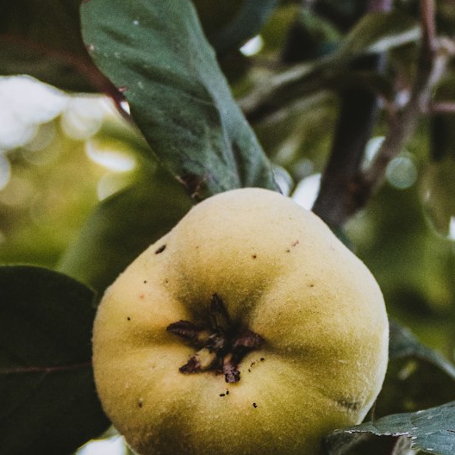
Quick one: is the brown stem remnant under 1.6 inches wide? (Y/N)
Y.
